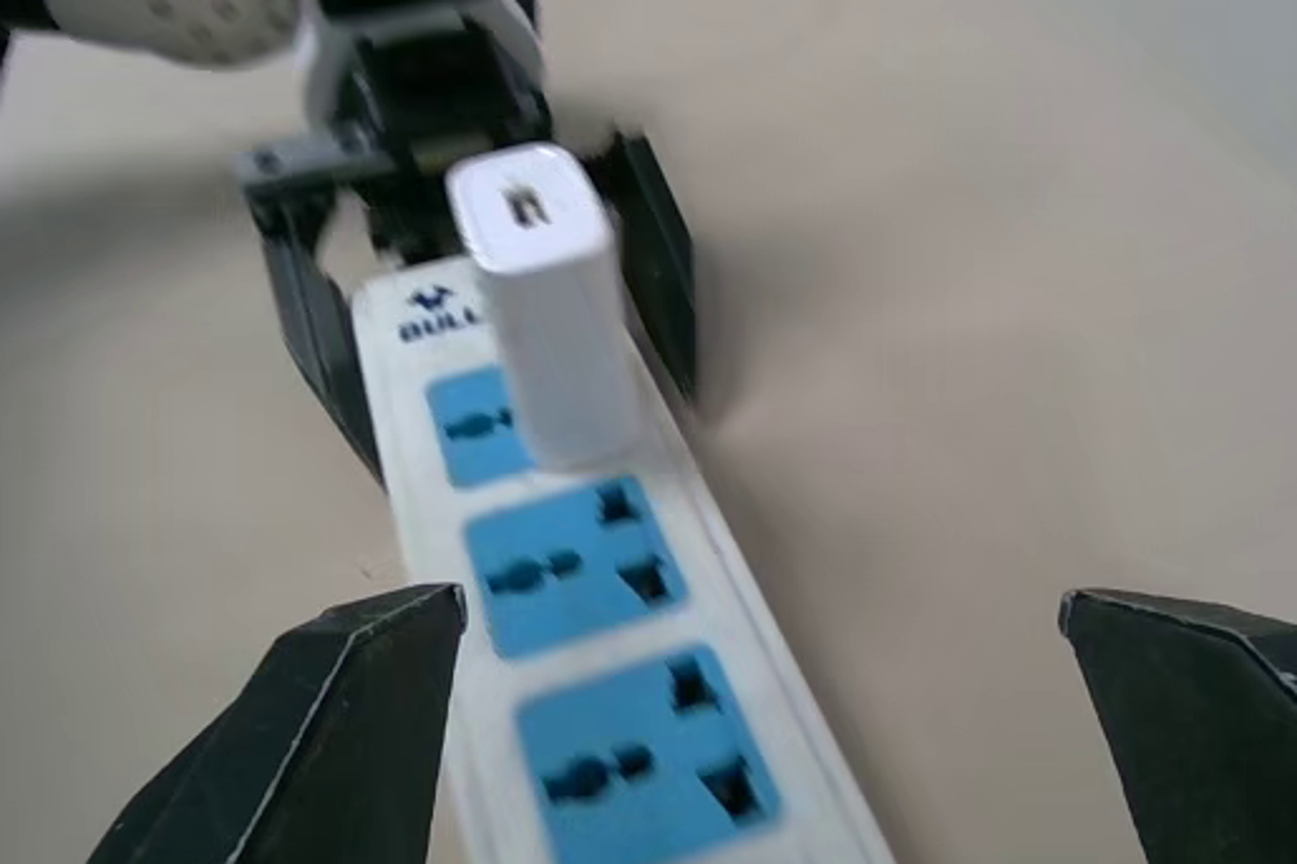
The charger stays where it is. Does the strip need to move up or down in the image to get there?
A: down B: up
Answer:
B
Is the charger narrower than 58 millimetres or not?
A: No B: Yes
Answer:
B
